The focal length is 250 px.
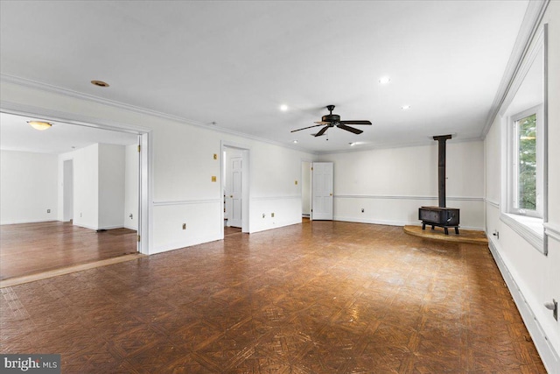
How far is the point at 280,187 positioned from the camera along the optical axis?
771 cm

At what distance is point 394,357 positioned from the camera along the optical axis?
1770 mm

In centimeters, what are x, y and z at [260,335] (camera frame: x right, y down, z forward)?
(-16, 119, 204)

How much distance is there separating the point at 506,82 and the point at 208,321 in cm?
435

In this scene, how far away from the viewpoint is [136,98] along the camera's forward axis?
382 cm

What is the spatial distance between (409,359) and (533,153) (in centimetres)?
313

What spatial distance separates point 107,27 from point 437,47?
296 cm

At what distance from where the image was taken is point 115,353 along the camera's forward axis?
5.98ft

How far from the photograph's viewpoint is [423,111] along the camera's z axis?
4492mm

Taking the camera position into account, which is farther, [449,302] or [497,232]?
[497,232]

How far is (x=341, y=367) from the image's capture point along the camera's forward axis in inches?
65.9

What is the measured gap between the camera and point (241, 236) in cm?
627

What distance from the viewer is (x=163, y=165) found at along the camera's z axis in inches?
186

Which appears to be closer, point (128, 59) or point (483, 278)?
point (128, 59)

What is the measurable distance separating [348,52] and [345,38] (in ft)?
0.80

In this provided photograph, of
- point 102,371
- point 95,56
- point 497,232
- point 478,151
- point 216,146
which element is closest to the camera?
point 102,371

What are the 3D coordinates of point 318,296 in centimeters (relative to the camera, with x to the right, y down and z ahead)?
(42, 120, 278)

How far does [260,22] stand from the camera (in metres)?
2.05

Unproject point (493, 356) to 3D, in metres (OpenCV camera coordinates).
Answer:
(1.51, 1.20, 1.79)

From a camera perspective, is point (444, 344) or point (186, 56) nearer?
point (444, 344)

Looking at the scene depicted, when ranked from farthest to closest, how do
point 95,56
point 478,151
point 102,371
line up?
point 478,151
point 95,56
point 102,371

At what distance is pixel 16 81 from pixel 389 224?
28.6 ft

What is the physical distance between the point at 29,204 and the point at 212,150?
26.8 ft
